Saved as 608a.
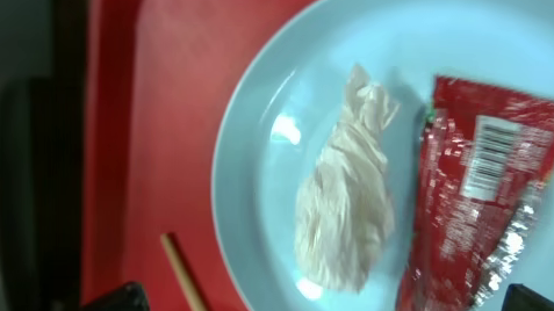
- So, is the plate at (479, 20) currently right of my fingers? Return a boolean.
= true
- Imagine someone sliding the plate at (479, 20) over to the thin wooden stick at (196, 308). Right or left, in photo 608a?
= left
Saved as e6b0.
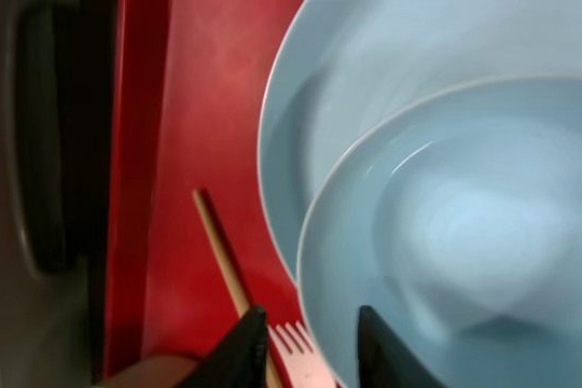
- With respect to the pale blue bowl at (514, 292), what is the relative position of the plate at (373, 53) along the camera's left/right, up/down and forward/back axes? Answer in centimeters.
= left 5.7, up 9.2, back 0.5
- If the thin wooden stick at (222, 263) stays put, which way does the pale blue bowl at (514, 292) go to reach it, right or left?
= left
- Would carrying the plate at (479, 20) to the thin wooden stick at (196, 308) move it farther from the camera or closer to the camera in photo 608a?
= farther
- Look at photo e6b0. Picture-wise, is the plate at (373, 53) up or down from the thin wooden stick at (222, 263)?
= up
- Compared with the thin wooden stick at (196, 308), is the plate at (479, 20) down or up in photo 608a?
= up
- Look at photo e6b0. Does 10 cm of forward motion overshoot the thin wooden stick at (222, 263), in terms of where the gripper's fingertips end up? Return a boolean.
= true
